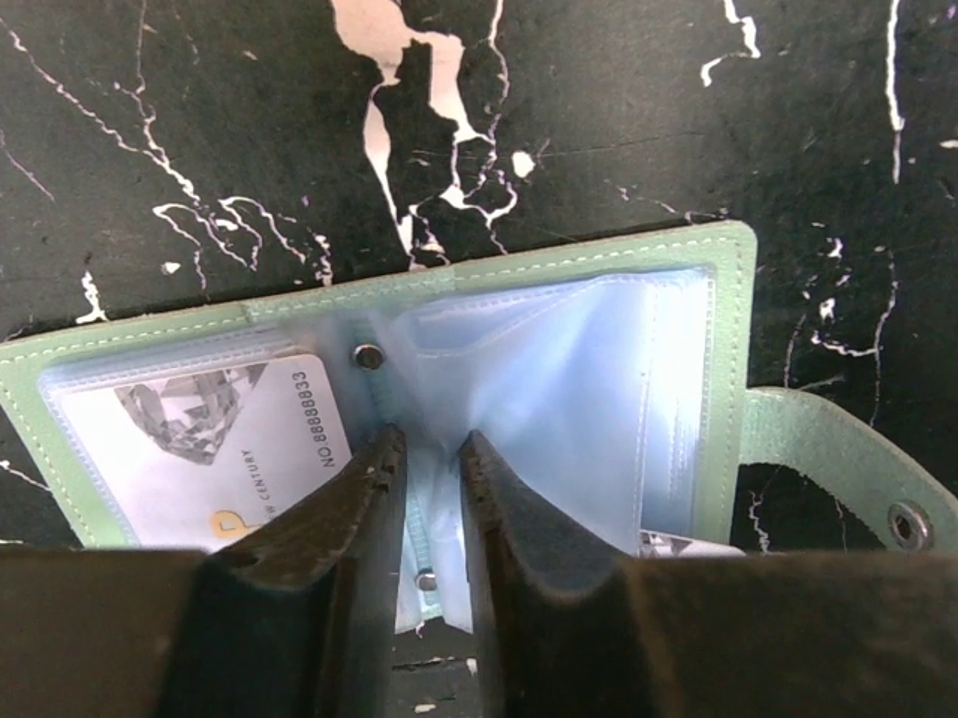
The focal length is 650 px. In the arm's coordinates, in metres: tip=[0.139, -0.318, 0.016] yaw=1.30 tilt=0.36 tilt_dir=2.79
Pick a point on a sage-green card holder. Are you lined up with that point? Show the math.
Sage-green card holder: at (565, 347)
Spot straight below the gripper: (429, 441)
Offset right in the picture ≈ 0.028 m
Offset up in the picture ≈ 0.025 m
Picture right, in the arm's axes = (cos(yaw), sin(yaw)) = (cos(1.30), sin(1.30)) = (0.267, 0.964)
Picture up, in the arm's axes = (-sin(yaw), cos(yaw)) = (-0.964, 0.267)
Move = offset right * picture right + offset up * picture up = 0.028 * (0.267, 0.964) + 0.025 * (-0.964, 0.267) = (-0.017, 0.034) m
Target = tip + move = (0.139, -0.318) + (-0.017, 0.034) = (0.122, -0.284) m
Distance to move = sqrt((-0.017)^2 + 0.034^2) = 0.038 m
Lined up (within 0.02 m)? 0.038 >= 0.02, so no
